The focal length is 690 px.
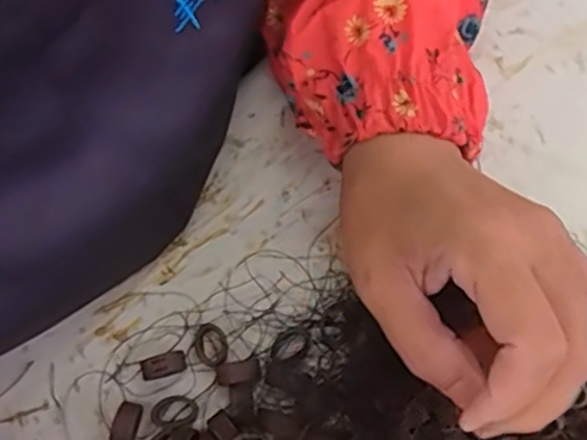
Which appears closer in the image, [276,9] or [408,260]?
[408,260]

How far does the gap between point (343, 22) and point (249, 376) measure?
0.549 ft

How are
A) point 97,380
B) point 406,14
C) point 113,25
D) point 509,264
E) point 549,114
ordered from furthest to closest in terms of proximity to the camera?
point 549,114 → point 97,380 → point 406,14 → point 113,25 → point 509,264

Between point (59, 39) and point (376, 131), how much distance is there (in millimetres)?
126

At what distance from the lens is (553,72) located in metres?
0.380

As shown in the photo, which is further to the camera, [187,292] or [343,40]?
[187,292]

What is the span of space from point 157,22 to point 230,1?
37 mm

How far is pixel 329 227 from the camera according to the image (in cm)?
35.4

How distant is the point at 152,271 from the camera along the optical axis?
35.0cm

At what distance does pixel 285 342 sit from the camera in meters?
0.333

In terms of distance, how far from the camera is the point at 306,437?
309 mm

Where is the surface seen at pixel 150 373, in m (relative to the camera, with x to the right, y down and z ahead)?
(-0.067, 0.072, 0.324)

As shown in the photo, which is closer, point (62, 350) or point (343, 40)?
point (343, 40)

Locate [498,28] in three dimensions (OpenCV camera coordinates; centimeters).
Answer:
(11.7, -10.9, 38.9)

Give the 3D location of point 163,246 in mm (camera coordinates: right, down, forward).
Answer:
(-64, 13, 342)

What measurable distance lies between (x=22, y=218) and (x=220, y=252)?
11.0 centimetres

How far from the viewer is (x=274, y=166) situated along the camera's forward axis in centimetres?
36.5

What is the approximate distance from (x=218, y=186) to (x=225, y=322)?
7.2 centimetres

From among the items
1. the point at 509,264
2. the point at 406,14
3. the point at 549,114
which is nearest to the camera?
the point at 509,264

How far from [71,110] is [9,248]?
6.0 centimetres

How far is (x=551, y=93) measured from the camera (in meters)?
0.377

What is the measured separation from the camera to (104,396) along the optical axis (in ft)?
1.084

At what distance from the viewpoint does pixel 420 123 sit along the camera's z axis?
28.2 centimetres
